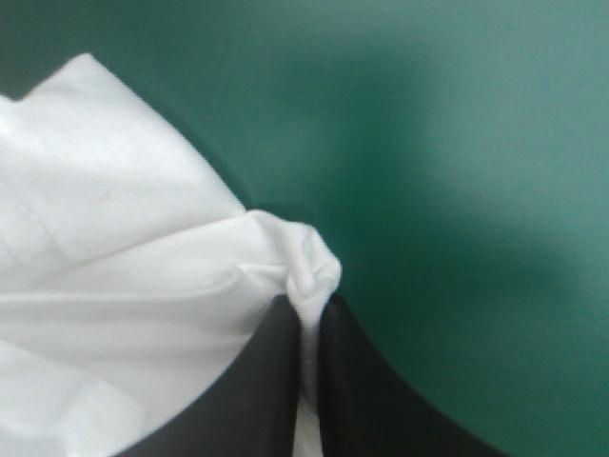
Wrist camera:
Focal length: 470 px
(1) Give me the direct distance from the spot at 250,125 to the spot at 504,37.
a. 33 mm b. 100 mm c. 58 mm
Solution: c.
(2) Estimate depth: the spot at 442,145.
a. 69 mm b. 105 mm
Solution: b.
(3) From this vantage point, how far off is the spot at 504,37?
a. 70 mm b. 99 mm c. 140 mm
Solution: b.
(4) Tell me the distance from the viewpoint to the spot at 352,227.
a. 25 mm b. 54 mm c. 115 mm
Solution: c.
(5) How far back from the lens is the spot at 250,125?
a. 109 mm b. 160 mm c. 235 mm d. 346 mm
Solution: a.
